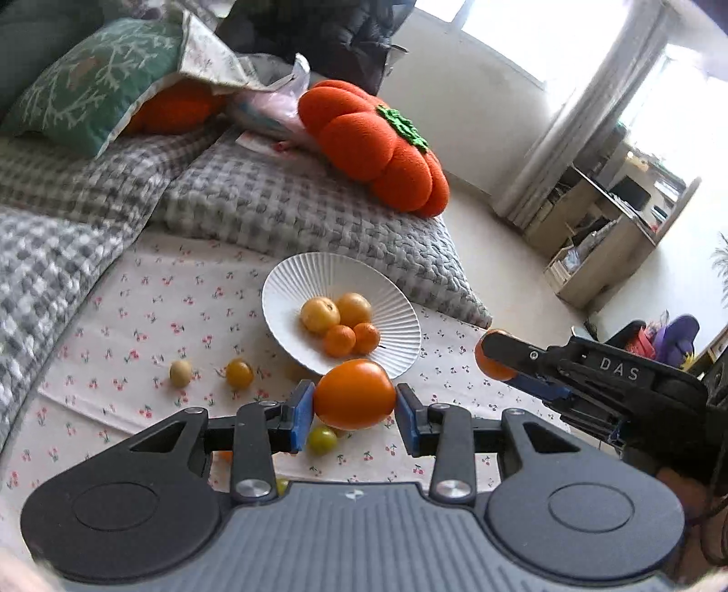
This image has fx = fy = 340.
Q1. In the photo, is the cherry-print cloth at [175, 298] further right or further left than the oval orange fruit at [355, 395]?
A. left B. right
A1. A.

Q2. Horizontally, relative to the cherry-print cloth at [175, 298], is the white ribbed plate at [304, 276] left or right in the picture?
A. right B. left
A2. A.

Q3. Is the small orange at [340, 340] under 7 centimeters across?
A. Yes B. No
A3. A.

